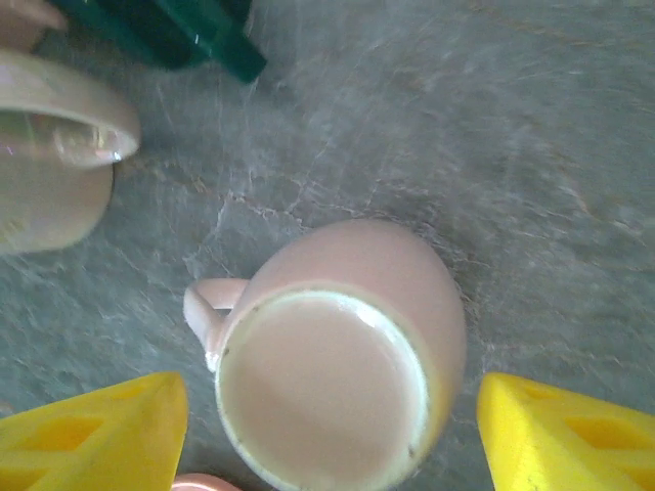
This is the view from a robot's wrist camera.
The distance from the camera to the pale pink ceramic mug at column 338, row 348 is 0.091 meters.
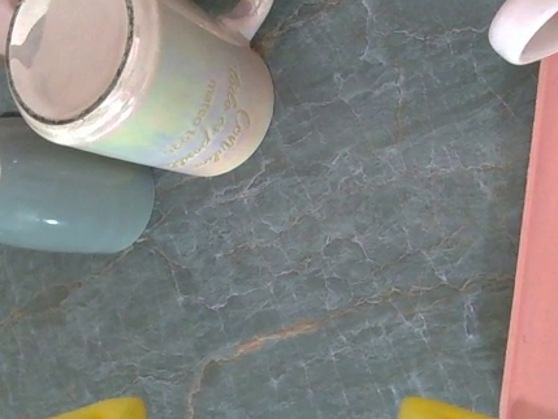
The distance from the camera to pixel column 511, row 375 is 0.236 meters.
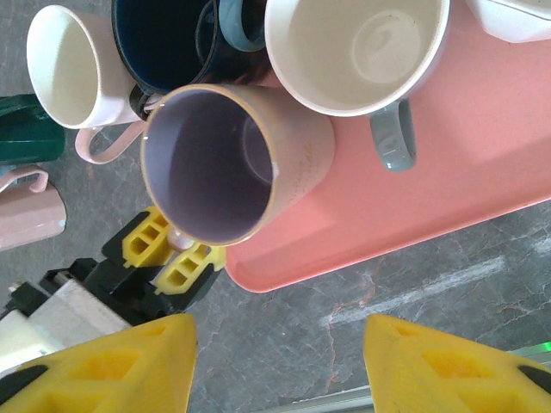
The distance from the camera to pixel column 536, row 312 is 0.234 meters.
